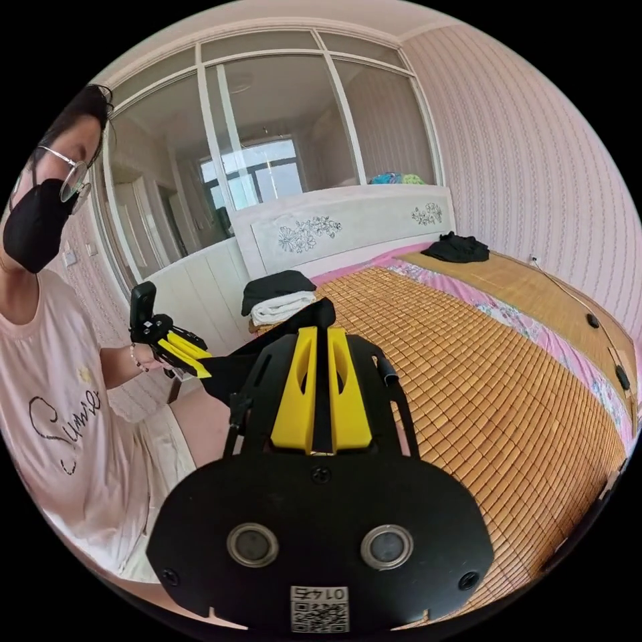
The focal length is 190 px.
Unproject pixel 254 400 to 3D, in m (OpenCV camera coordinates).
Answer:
(-0.027, 0.030, 0.071)

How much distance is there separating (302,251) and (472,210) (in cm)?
141.7

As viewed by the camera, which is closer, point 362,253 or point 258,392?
point 258,392

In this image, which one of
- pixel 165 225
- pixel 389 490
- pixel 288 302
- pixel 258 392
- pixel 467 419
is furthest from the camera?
pixel 165 225

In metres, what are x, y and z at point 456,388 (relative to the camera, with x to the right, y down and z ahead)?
(0.318, 0.144, 0.358)

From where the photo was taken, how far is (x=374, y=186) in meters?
0.948

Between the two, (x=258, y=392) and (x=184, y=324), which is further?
(x=184, y=324)

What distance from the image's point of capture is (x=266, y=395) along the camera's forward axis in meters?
0.073

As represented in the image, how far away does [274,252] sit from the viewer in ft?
3.130

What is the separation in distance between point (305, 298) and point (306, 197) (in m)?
0.628

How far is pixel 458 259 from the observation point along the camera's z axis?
0.921 meters

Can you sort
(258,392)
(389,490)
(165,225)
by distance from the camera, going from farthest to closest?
(165,225) > (258,392) > (389,490)

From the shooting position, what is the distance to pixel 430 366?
0.426 meters

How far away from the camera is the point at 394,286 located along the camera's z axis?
802 mm

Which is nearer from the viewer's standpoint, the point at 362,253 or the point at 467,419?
the point at 467,419

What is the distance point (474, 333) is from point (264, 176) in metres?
1.365

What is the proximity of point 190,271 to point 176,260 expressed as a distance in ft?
0.485

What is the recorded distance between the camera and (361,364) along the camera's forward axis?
87mm

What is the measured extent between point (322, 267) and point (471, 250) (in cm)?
100.4

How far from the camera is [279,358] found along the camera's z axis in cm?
9.1

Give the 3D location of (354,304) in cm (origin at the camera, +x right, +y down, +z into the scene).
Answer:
(13.6, -9.3, 74.3)

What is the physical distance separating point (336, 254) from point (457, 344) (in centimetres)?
82.6

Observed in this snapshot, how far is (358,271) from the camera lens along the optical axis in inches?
40.07
